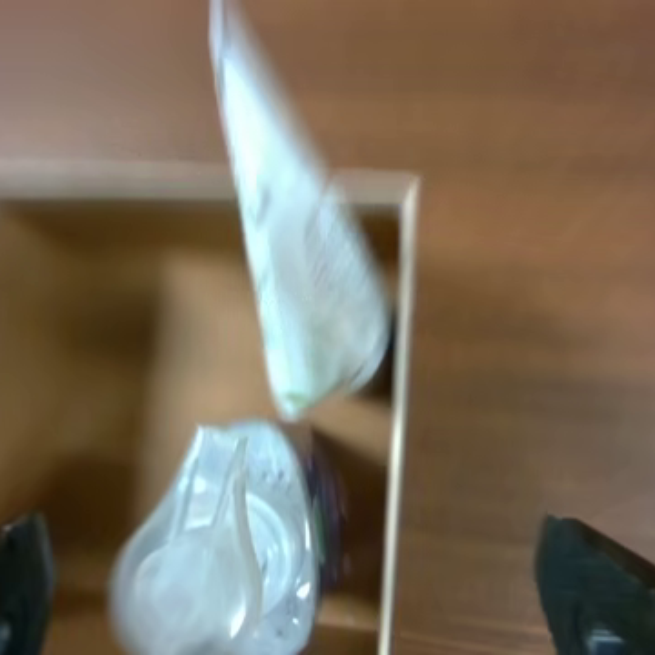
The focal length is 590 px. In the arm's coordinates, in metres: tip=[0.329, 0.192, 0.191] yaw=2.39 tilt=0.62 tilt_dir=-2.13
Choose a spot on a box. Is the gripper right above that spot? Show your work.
Box: at (93, 342)
Spot straight below the gripper: (363, 468)
Offset right in the picture ~ -0.146 m
Offset up in the picture ~ 0.064 m
Picture right, in the arm's axes = (cos(yaw), sin(yaw)) = (cos(2.39), sin(2.39)) = (-0.731, 0.683)
Picture up, in the arm's axes = (-sin(yaw), cos(yaw)) = (-0.683, -0.731)
Move = offset right * picture right + offset up * picture up = -0.146 * (-0.731, 0.683) + 0.064 * (-0.683, -0.731) = (0.063, -0.147) m
Target = tip + move = (0.329, 0.192) + (0.063, -0.147) = (0.392, 0.045) m
Length of the move = sqrt(0.063**2 + (-0.147)**2) = 0.160 m
Lined up (within 0.02 m)? 0.160 >= 0.02, so no
